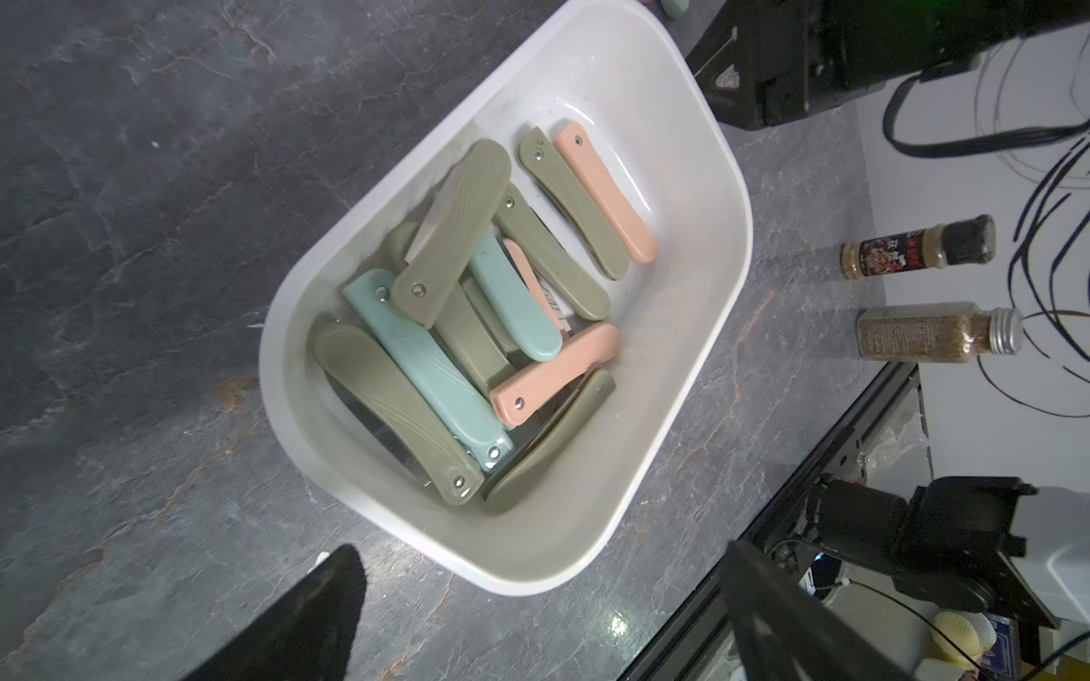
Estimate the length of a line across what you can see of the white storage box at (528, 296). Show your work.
Actual size ~ 16.3 cm
Endpoints: (399, 163), (664, 435)
Size in pixels = sqrt((664 - 399)**2 + (435 - 163)**2) = 380 px
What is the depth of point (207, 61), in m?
0.155
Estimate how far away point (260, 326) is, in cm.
16.5
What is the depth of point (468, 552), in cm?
15.3
